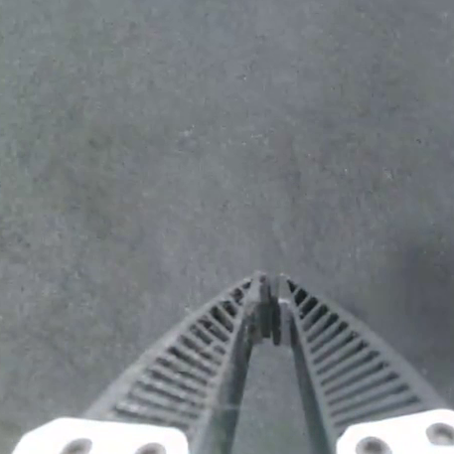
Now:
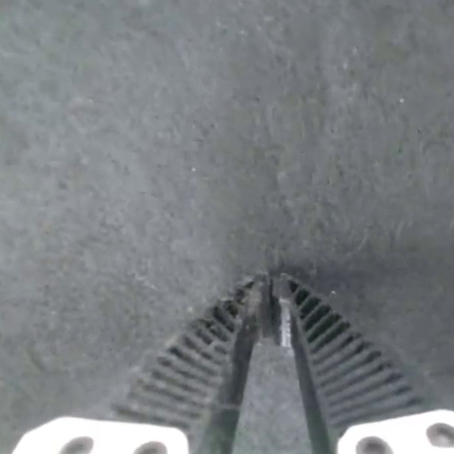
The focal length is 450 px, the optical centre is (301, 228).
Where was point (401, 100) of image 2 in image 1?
[346, 170]
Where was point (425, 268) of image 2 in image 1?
[381, 279]
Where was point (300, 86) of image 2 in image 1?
[282, 170]
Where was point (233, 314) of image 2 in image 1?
on the gripper
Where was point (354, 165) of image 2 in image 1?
[321, 213]
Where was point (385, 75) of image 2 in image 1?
[333, 156]
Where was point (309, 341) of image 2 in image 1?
on the gripper
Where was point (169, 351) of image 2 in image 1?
on the gripper
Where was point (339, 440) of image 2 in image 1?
on the gripper
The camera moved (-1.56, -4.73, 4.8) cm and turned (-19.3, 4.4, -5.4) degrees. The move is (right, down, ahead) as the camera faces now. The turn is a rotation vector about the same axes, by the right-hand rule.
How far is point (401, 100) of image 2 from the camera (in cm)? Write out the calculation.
Same point in image 1: (346, 170)
Lens distortion: small
With the camera's turn undone = (346, 170) rotated by (19.3, -4.4, 5.4) degrees = (327, 7)
Shift in y = 7 - 100 = -93 px
Pixels from centre = 7 - 228 = -221 px
Depth = (focal length * move down - pixels from centre * move ahead) / shift = (450 * (-4.73) - (-221) * 4.8) / (-93) = (-2128.5 - (-1060.8)) / (-93) = -1067.7 / (-93) = 11.5 cm
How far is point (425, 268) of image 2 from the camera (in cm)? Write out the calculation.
Same point in image 1: (381, 279)
Lens distortion: small
With the camera's turn undone = (381, 279) rotated by (19.3, -4.4, 5.4) degrees = (349, 132)
Shift in y = 132 - 268 = -136 px
Pixels from centre = 132 - 228 = -96 px
Depth = (focal length * move down - pixels from centre * move ahead) / shift = (450 * (-4.73) - (-96) * 4.8) / (-136) = (-2128.5 - (-460.8)) / (-136) = -1667.7 / (-136) = 12.3 cm
